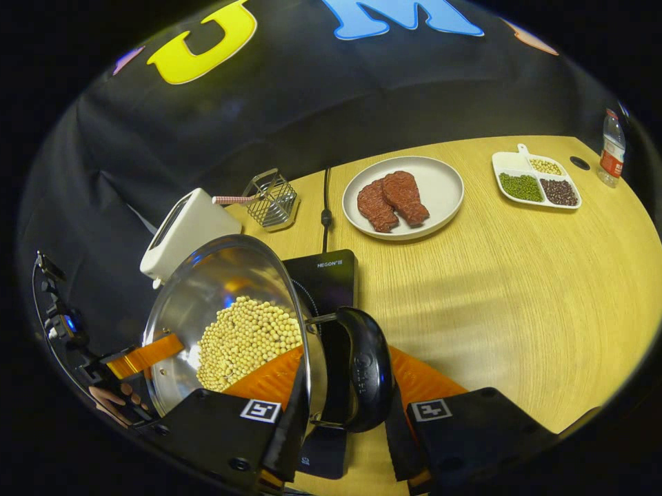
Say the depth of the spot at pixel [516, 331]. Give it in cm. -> 16 cm, roughly.
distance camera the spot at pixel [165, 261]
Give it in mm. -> Somewhere near 309 mm.
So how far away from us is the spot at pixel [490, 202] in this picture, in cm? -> That's 27 cm.
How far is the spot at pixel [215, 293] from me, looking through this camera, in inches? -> Maybe 9 in.
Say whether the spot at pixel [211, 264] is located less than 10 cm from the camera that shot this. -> no
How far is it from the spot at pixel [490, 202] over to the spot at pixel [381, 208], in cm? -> Approximately 18 cm.
